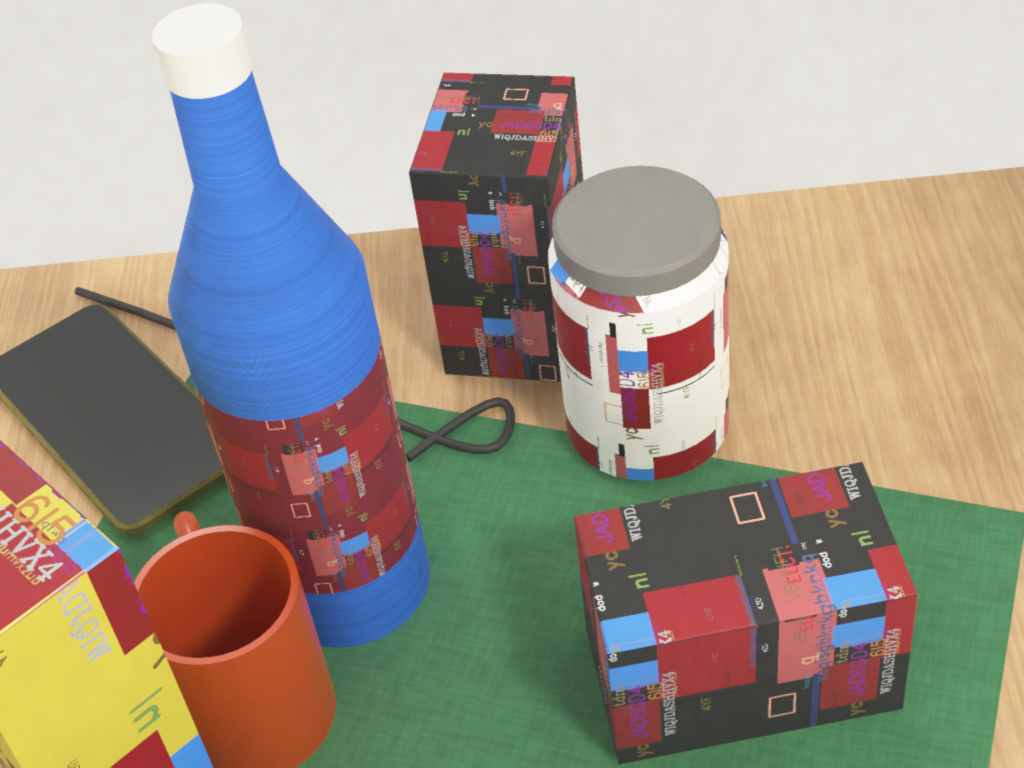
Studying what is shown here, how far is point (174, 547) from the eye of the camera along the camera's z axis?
2.241 ft

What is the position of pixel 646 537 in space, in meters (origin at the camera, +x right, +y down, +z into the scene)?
(0.054, 0.061, 0.670)

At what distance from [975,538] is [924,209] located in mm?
227

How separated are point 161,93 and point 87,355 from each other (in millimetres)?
1415

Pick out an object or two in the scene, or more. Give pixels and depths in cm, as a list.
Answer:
- bottle [286,348]: 61.3 cm
- jar [642,321]: 71.3 cm

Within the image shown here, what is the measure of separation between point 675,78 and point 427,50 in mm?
339

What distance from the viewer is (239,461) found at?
66.5 cm

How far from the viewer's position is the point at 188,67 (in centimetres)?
54.9

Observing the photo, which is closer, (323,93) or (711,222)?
(711,222)

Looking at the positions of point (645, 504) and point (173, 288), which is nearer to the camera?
point (173, 288)

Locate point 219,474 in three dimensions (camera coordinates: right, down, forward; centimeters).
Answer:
(-14.2, 4.4, 81.5)

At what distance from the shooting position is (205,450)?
826 mm

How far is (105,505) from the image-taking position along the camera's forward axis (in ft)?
2.647

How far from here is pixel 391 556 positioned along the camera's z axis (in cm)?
71.9

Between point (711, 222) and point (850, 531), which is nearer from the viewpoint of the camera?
point (850, 531)

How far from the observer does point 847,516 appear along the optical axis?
0.667m

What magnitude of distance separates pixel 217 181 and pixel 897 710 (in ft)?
1.156

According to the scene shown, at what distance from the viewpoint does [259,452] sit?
25.73 inches
